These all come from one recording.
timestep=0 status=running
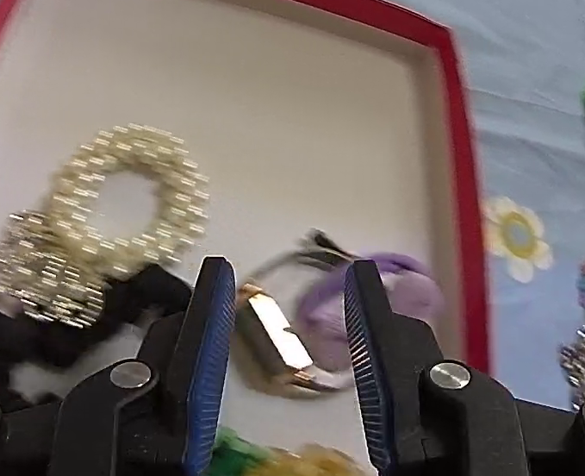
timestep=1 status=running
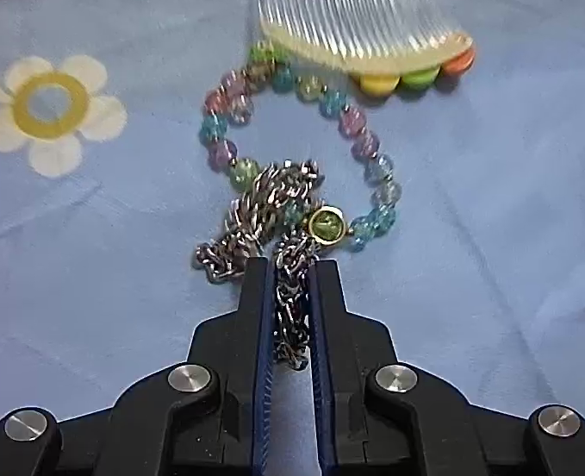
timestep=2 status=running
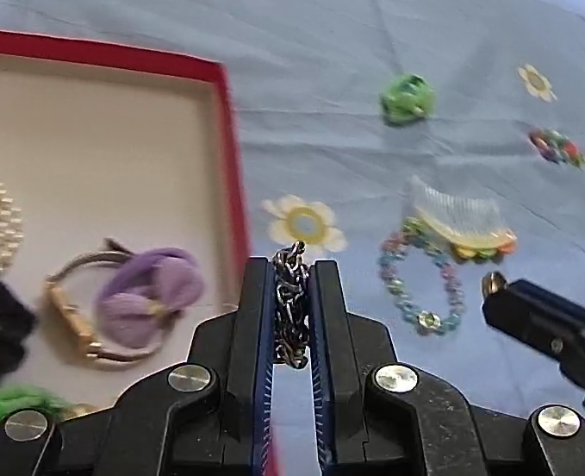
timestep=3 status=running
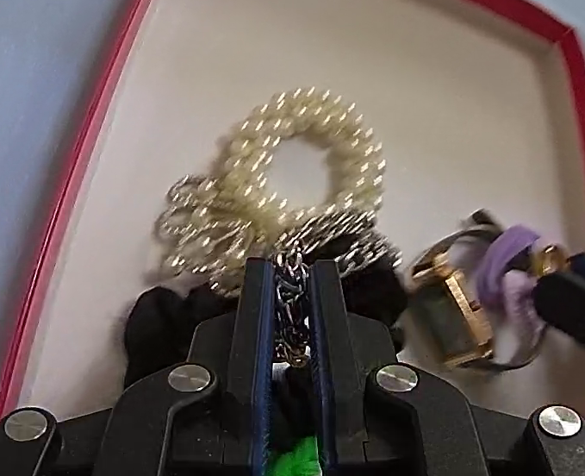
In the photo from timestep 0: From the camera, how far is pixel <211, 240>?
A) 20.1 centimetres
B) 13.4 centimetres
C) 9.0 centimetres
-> A) 20.1 centimetres
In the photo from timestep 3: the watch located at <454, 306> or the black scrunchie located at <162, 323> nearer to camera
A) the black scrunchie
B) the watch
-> A) the black scrunchie
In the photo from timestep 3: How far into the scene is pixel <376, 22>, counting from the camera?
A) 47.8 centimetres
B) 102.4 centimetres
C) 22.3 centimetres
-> C) 22.3 centimetres
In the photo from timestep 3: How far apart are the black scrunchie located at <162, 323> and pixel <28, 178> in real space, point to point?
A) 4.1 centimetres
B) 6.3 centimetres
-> B) 6.3 centimetres
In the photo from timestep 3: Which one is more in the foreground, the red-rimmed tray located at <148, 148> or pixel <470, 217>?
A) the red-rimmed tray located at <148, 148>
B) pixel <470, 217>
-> A) the red-rimmed tray located at <148, 148>
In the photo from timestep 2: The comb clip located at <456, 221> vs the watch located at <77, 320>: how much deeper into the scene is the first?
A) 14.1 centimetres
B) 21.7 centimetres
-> A) 14.1 centimetres
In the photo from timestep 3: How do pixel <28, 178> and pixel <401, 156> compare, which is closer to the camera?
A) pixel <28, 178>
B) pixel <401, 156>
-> A) pixel <28, 178>
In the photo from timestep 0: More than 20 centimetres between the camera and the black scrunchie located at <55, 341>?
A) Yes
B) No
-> B) No
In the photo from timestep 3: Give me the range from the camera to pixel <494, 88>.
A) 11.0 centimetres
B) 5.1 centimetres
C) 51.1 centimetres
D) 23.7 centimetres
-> D) 23.7 centimetres
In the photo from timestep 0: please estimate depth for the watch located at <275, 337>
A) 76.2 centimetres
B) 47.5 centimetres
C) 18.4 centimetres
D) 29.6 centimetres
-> C) 18.4 centimetres
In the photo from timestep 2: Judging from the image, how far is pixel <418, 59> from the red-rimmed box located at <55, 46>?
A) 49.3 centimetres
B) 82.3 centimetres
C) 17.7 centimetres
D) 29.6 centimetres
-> D) 29.6 centimetres
